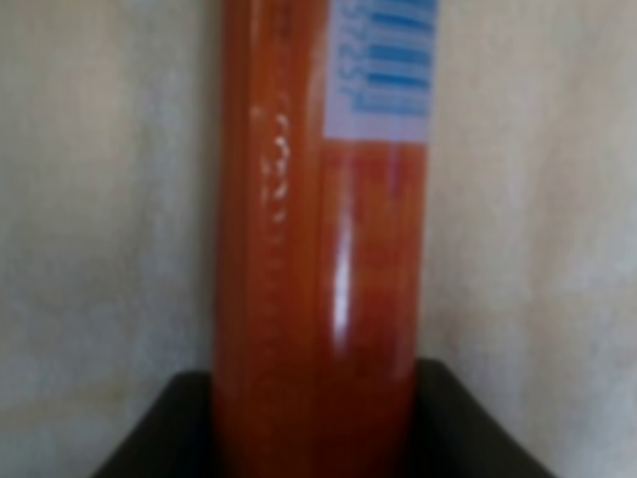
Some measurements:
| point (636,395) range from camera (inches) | 4.9 |
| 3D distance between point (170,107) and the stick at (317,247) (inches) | 1.3 |
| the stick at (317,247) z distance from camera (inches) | 3.7 |
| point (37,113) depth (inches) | 4.2 |
